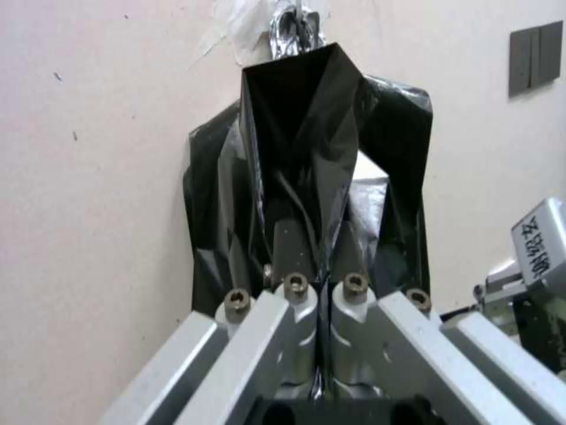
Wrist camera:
Point 460,51 has a depth from the camera of 45.4 centimetres.
Measured from the camera, point 273,33 is 31.1 centimetres away.
The depth of point 32,361 is 28.2 centimetres.
Comparing point 58,177 with point 515,148, the nearer to the camera is point 58,177.
The picture puts point 30,128 at a depth of 25.3 centimetres.
The estimated distance from point 273,33 to point 30,128 is 23.9 centimetres.
